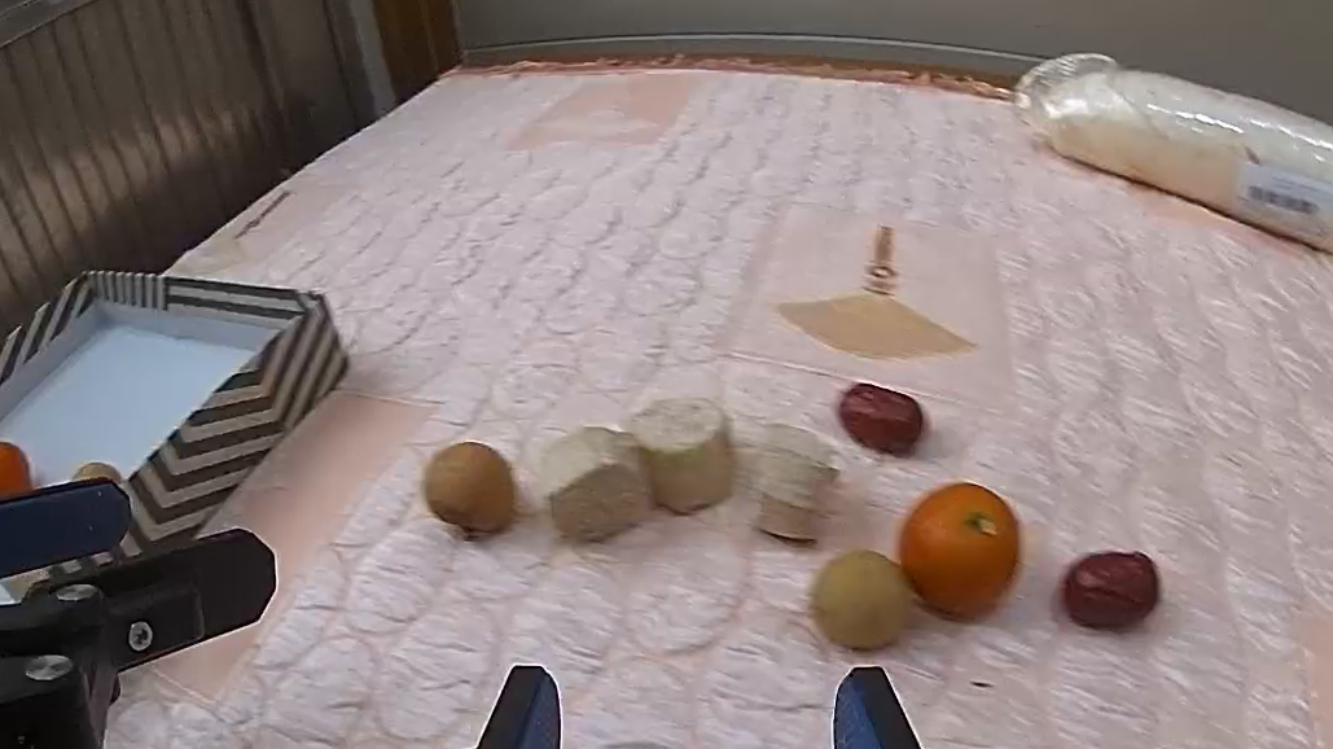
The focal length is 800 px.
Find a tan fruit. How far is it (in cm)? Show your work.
Location: (472, 495)
Endpoints: (422, 488), (514, 488)
Apparent span = 514 - 422 = 92 px
Physical span ≈ 2.7 cm
Distance from the camera = focal length · physical span / apparent span = 800 · 2.7 / 92 = 23.5 cm
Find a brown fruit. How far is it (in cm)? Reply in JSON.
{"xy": [1113, 588], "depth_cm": 18.3}
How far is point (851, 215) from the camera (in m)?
0.362
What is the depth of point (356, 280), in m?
0.364
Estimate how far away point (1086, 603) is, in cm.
18.7
